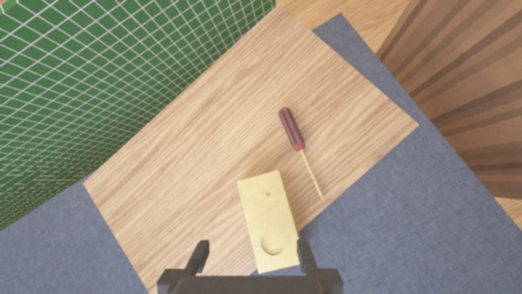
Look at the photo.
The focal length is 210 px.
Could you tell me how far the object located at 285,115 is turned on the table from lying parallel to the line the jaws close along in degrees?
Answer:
69
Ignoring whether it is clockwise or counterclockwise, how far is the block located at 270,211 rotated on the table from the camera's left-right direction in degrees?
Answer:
75
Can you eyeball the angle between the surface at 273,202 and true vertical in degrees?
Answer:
90
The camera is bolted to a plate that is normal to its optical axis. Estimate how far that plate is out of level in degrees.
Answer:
13
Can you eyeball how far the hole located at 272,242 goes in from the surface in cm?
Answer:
0.4
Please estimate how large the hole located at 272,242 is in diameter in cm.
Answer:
3.2
